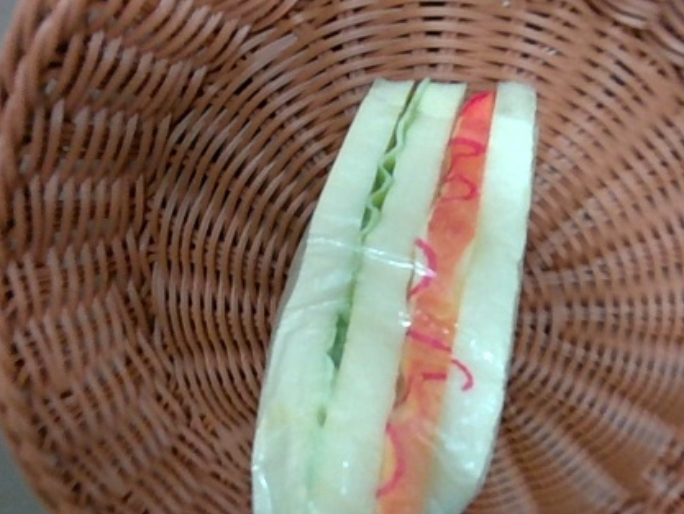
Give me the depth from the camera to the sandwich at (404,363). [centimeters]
13.4 centimeters

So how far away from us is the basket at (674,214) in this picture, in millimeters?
202 millimeters

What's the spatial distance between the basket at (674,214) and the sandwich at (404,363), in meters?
0.124 meters

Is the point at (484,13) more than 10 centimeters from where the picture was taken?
yes

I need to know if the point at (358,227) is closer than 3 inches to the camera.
no

